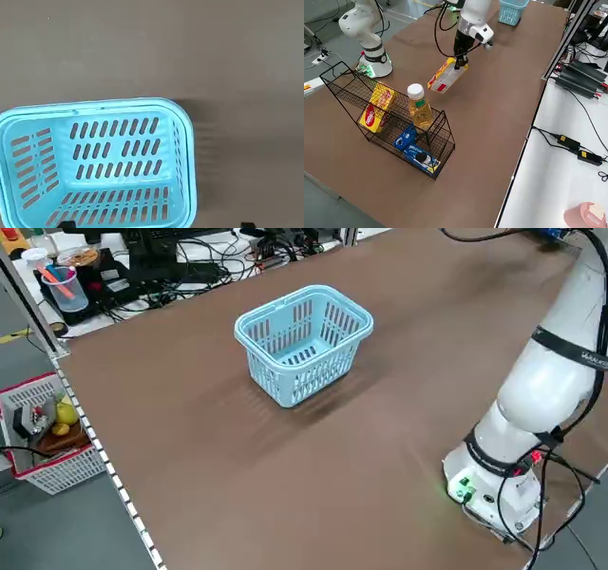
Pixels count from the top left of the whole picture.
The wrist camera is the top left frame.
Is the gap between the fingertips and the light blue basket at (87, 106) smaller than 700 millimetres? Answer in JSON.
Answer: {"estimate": true}
